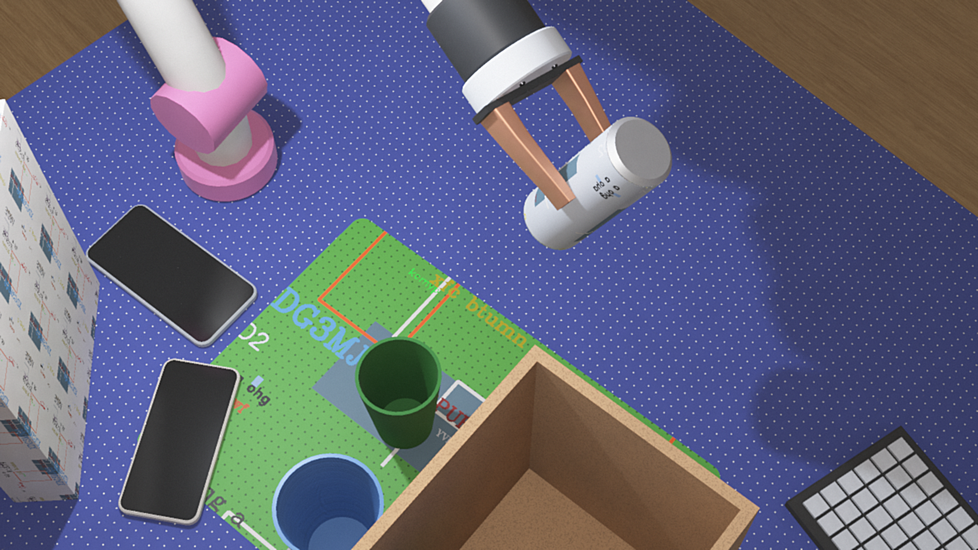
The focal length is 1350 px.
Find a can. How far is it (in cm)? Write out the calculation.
Position in the image: (601, 182)
Opposite edges: (574, 156), (620, 211)
Apparent size = √((620 − 574)² + (211 − 156)²) = 72 px
True size ≈ 5.1 cm
Distance = focal length × true size / apparent size = 1350 × 5.1 / 72 = 95.6 cm
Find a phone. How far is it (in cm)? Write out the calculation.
Position in the image: (179, 442)
Opposite edges: (156, 519), (202, 363)
Apparent size = √((202 − 156)² + (519 − 363)²) = 163 px
True size ≈ 14.9 cm
Distance = focal length × true size / apparent size = 1350 × 14.9 / 163 = 123.4 cm
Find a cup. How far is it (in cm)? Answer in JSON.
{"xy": [399, 388], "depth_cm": 120.5}
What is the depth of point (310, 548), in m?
1.151
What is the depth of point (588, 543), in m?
1.154
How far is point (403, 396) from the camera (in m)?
1.217
